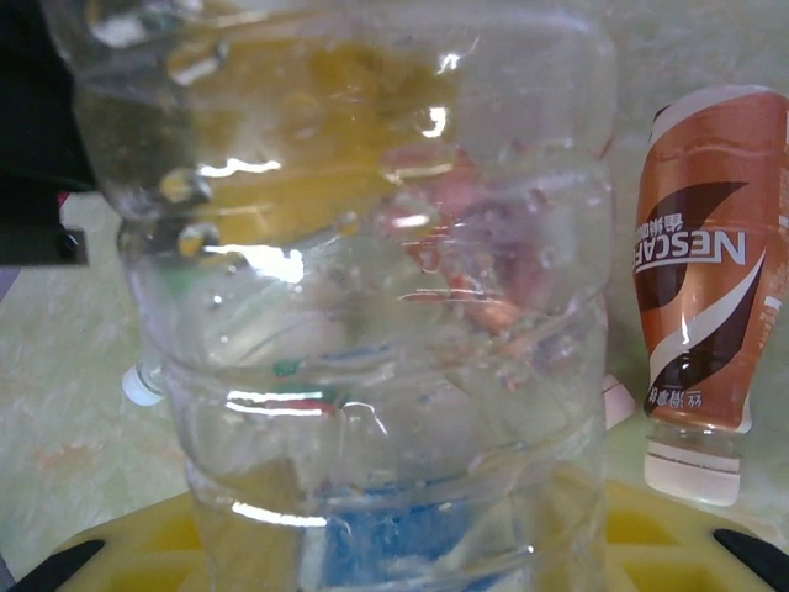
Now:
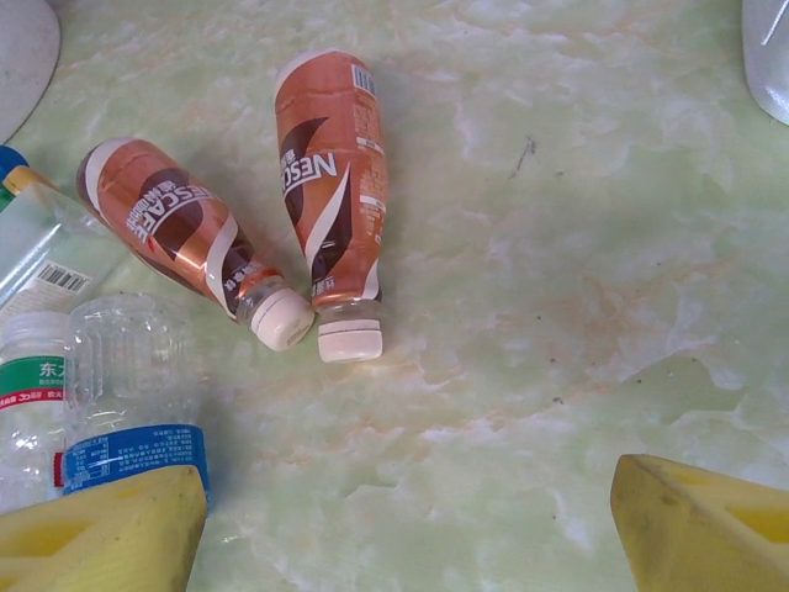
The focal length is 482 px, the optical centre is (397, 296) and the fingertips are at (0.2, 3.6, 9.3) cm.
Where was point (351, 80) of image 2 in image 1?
[784, 135]
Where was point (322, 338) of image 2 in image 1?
[652, 459]
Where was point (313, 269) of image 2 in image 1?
[664, 372]
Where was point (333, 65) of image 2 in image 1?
[765, 112]
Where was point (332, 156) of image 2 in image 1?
[743, 237]
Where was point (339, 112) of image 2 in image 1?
[762, 178]
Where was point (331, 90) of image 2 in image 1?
[755, 146]
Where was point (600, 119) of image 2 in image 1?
out of view
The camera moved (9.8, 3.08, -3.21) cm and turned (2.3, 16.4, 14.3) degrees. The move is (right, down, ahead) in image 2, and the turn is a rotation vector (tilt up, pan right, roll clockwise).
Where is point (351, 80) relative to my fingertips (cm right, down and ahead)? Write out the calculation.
Match in image 1: (784, 135)
Lens distortion: small
With the camera's turn undone = (784, 135) rotated by (-2.3, -16.4, -14.3) degrees = (554, 118)
Disparity in x = 554 - 351 = 203 px
Pixels from centre = 554 - 397 = 157 px
Depth = (focal length * move right - pixels from centre * move ahead) / disparity = (482 * 9.8 - 157 * (-3.21)) / 203 = (4723.6 - (-503.97)) / 203 = 5227.57 / 203 = 25.8 cm
Right of the camera = (x - centre x) * depth / focal length = (351 - 397) * 25.8 / 482 = -2.5 cm
Down from the camera = (y - centre y) * depth / focal length = (80 - 296) * 25.8 / 482 = -11.6 cm
Offset = (right, down, depth) - fingertips = (-2.5, -11.6, 25.8) - (0.2, 3.6, 9.3) = (-2.7, -15.2, 16.5) cm
Between the fingers? no
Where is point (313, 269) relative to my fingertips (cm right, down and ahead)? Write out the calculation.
Match in image 1: (664, 372)
Lens distortion: small
With the camera's turn undone = (664, 372) rotated by (-2.3, -16.4, -14.3) degrees = (518, 337)
Disparity in x = 518 - 313 = 205 px
Pixels from centre = 518 - 397 = 121 px
Depth = (focal length * move right - pixels from centre * move ahead) / disparity = (482 * 9.8 - 121 * (-3.21)) / 205 = (4723.6 - (-388.41)) / 205 = 5112.01 / 205 = 24.9 cm
Right of the camera = (x - centre x) * depth / focal length = (313 - 397) * 24.9 / 482 = -4.3 cm
Down from the camera = (y - centre y) * depth / focal length = (269 - 296) * 24.9 / 482 = -1.4 cm
Offset = (right, down, depth) - fingertips = (-4.3, -1.4, 24.9) - (0.2, 3.6, 9.3) = (-4.5, -5.0, 15.6) cm
Between the fingers? no
